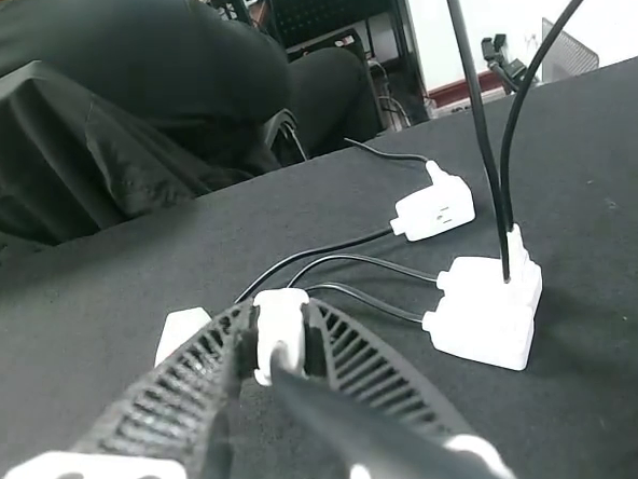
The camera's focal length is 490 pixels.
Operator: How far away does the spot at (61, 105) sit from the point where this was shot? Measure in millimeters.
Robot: 403 mm, roughly.
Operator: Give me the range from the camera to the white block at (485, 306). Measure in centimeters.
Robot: 25.2 cm.
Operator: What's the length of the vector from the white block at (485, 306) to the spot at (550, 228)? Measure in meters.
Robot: Best guess: 0.080 m.
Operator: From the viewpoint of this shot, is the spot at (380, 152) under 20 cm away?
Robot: no
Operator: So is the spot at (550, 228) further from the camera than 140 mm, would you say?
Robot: yes
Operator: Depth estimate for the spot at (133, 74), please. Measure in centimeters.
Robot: Its depth is about 45.1 cm.
